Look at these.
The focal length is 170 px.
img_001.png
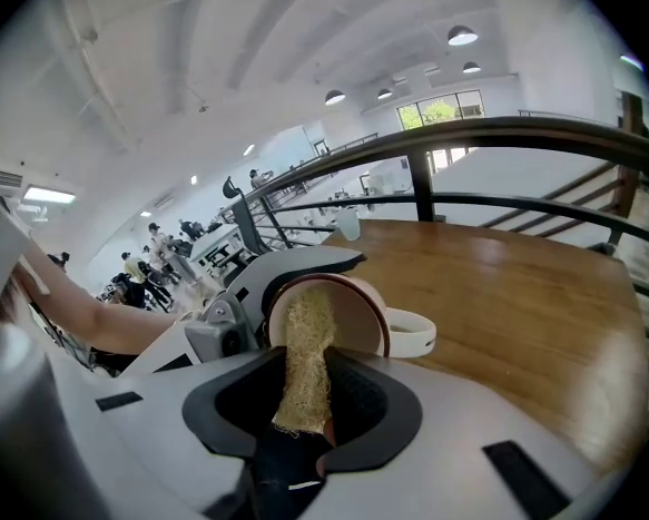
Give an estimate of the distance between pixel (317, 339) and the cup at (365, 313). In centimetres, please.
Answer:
About 3.5 cm
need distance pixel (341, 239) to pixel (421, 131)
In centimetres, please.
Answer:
About 46.1 cm
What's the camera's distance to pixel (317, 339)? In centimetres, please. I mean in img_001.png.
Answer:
About 10.1 cm
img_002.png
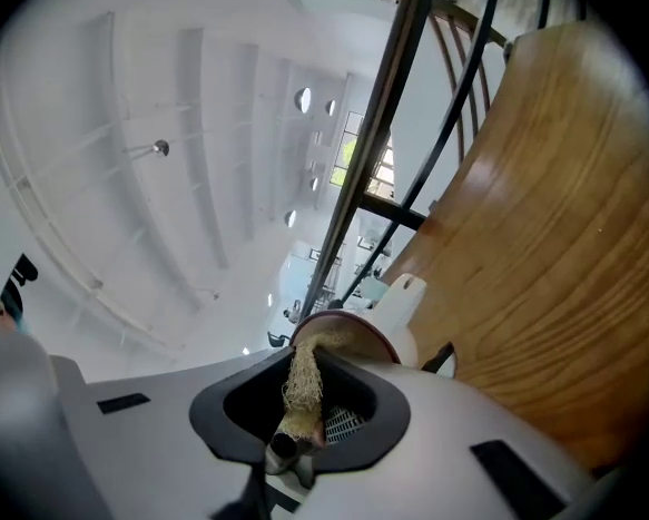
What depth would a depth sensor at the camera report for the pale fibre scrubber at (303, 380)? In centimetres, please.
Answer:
About 8.2 cm
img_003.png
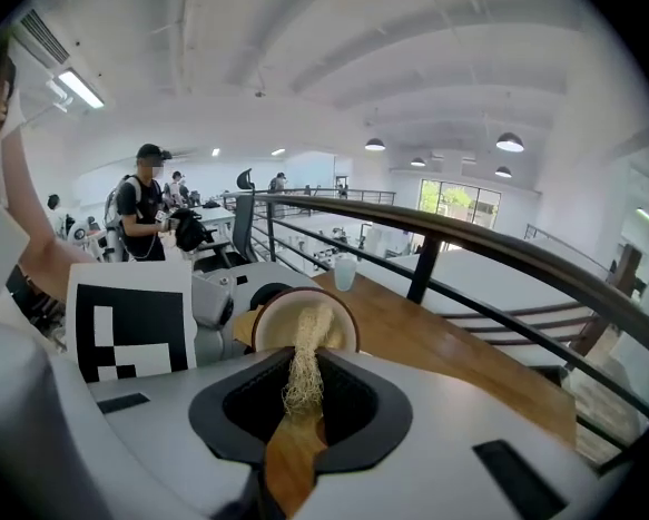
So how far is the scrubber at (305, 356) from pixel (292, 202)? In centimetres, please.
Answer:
About 115.1 cm
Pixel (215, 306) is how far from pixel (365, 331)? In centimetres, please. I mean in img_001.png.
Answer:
About 10.3 cm
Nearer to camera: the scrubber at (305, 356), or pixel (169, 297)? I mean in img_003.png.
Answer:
Pixel (169, 297)
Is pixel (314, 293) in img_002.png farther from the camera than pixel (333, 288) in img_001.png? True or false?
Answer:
True
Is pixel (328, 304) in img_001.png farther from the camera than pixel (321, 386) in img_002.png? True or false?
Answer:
True
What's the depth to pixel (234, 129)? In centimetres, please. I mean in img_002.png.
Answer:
About 254.1 cm
